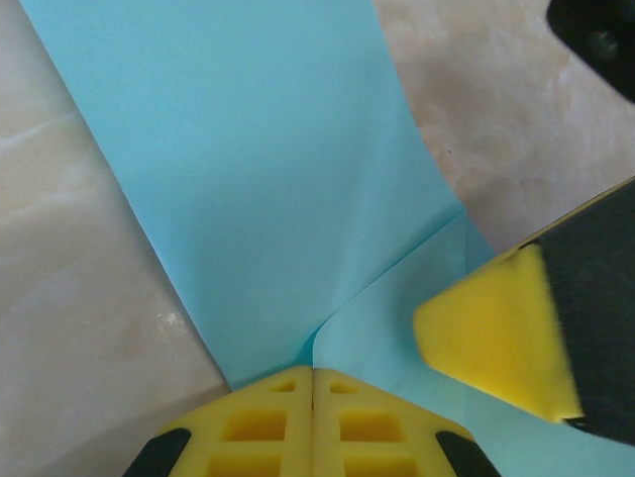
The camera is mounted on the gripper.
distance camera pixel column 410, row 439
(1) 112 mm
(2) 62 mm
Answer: (2) 62 mm
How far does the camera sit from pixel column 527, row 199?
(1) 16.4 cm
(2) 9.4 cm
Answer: (1) 16.4 cm
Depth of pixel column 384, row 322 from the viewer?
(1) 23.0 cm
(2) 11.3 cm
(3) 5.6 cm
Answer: (2) 11.3 cm
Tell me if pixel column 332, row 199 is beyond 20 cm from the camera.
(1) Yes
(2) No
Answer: (2) No
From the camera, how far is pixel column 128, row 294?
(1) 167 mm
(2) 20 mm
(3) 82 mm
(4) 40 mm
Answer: (3) 82 mm
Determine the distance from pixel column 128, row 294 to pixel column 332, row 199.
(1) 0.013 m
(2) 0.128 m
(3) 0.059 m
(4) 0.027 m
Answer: (3) 0.059 m
